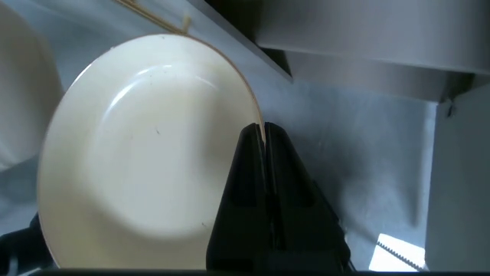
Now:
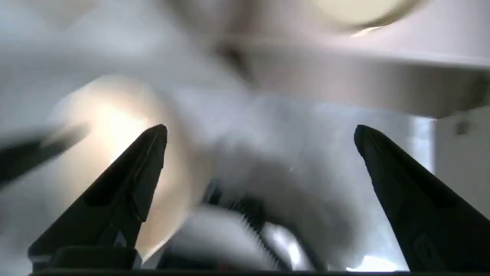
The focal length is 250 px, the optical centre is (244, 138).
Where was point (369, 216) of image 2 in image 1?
[383, 183]
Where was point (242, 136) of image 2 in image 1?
[279, 115]
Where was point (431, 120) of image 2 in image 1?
[436, 105]
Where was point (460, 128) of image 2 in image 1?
[449, 111]
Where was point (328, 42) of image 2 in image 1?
[337, 52]
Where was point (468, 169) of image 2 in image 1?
[449, 142]
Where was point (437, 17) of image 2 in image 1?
[412, 36]
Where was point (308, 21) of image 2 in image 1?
[324, 37]
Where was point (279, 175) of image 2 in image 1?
[309, 147]
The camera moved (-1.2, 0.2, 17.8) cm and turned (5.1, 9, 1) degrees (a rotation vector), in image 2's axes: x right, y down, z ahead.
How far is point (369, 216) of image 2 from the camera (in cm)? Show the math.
Same point in image 1: (383, 183)
Lens distortion: small
Without the rotation = (383, 183) rotated by (-5.1, -9, -1) degrees = (338, 200)
Parallax in x = 338 - 369 = -31 px
Pixels from centre = 338 - 244 = 94 px
Depth = (focal length * move right - pixels from centre * move ahead) / parallax = (250 * (-1.2) - 94 * 17.8) / (-31) = (-300 - 1673.2) / (-31) = -1973.2 / (-31) = 63.7 cm
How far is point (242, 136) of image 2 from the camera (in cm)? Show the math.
Same point in image 1: (279, 115)
Lens distortion: small
Without the rotation = (279, 115) rotated by (-5.1, -9, -1) degrees = (239, 137)
Parallax in x = 239 - 242 = -3 px, too small to triangulate
Depth ≈ 76.9 cm
